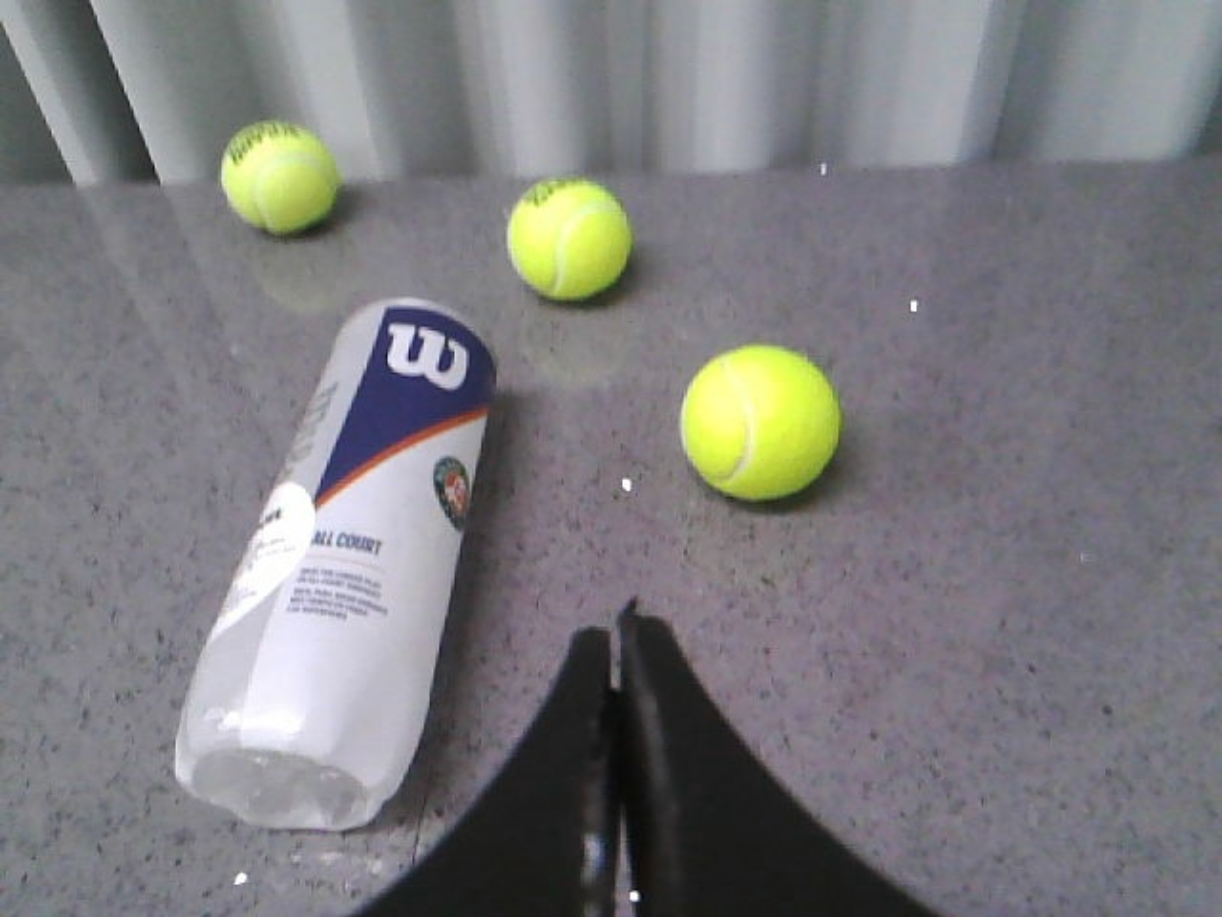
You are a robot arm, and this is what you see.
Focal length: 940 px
In reality, the tennis ball seen at (760, 409) is 66 mm wide.
From the lens, the tennis ball seen at (760, 409) is about 372 mm away.
